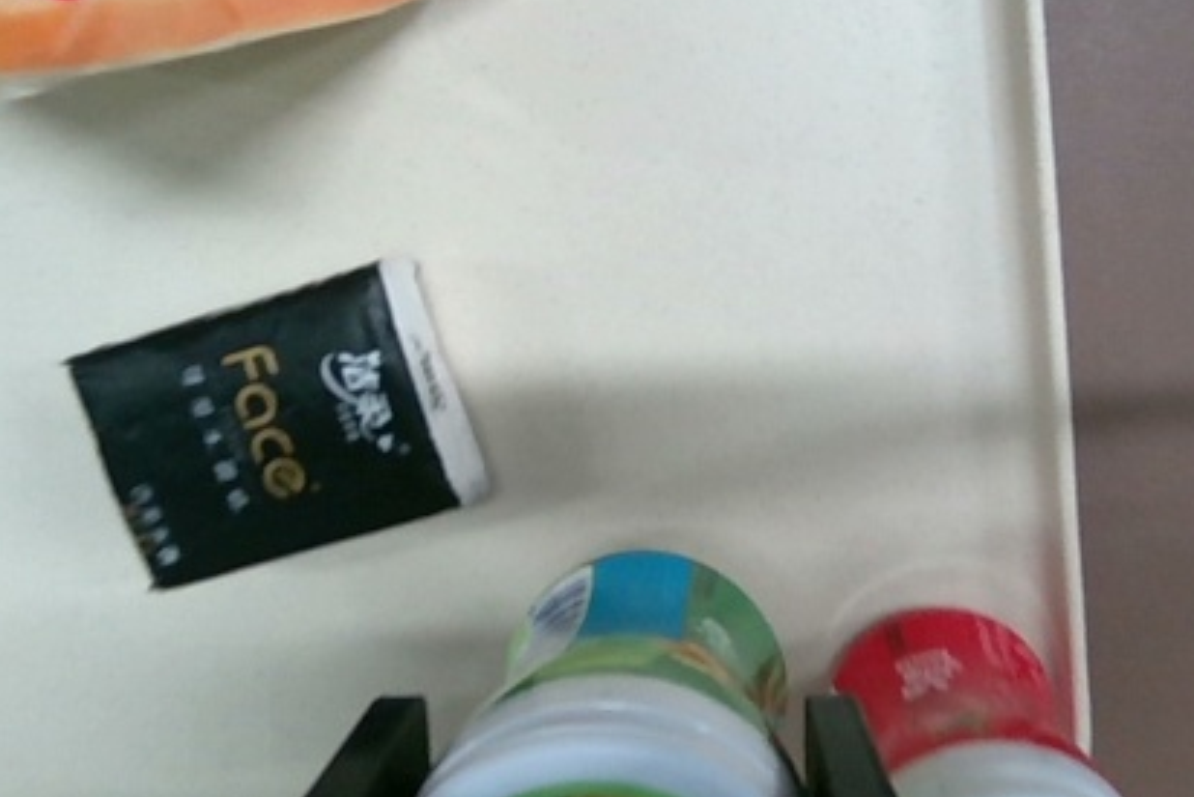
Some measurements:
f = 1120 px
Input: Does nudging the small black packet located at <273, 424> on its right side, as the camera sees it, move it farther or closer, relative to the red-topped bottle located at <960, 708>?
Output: farther
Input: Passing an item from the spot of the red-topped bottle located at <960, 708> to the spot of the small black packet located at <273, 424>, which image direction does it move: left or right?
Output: left
